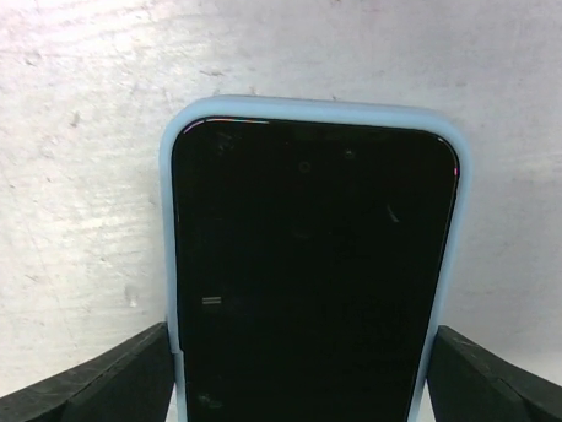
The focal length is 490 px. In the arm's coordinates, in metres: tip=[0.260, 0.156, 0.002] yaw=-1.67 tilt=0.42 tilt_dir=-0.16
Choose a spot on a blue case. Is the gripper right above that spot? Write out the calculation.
Blue case: pixel (246, 107)
Where the gripper would land: (300, 335)
Error right in the picture ≈ -0.013 m
Error up in the picture ≈ 0.067 m
Picture right, in the arm's axes = (cos(yaw), sin(yaw)) = (cos(-1.67), sin(-1.67)) = (-0.099, -0.995)
Picture up, in the arm's axes = (-sin(yaw), cos(yaw)) = (0.995, -0.099)
Move = error right × picture right + error up × picture up = -0.013 × (-0.099, -0.995) + 0.067 × (0.995, -0.099) = (0.068, 0.006) m
Goal = tip + move = (0.260, 0.156) + (0.068, 0.006) = (0.328, 0.162) m
Length of the move = √(0.068² + 0.006²) = 0.068 m
Lined up (within 0.02 m)? 0.068 ≥ 0.02, so no
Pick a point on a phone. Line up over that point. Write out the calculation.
Phone: pixel (311, 214)
Where the gripper would land: (300, 335)
Error right in the picture ≈ 0.003 m
Error up in the picture ≈ 0.042 m
Picture right, in the arm's axes = (cos(yaw), sin(yaw)) = (cos(-1.67), sin(-1.67)) = (-0.099, -0.995)
Picture up, in the arm's axes = (-sin(yaw), cos(yaw)) = (0.995, -0.099)
Move = error right × picture right + error up × picture up = 0.003 × (-0.099, -0.995) + 0.042 × (0.995, -0.099) = (0.041, -0.007) m
Goal = tip + move = (0.260, 0.156) + (0.041, -0.007) = (0.301, 0.149) m
Length of the move = √(0.041² + (-0.007)²) = 0.042 m
Lined up already (within 0.02 m)? 0.042 ≥ 0.02, so no
